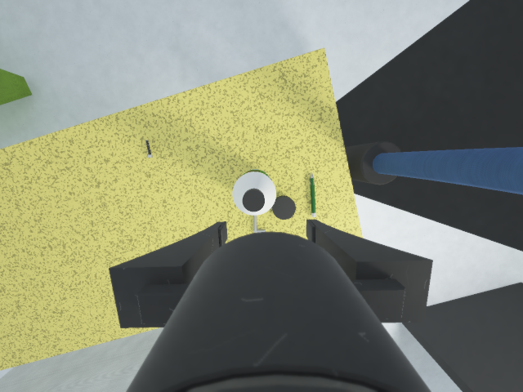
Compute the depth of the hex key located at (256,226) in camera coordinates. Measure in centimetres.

42.7 cm

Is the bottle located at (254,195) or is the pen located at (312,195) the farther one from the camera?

the pen

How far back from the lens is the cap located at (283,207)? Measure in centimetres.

40.7 cm

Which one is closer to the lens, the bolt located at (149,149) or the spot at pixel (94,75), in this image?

the bolt located at (149,149)

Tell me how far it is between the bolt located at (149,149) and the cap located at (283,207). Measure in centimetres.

30.6 cm

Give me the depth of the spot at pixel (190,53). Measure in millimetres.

1004 mm

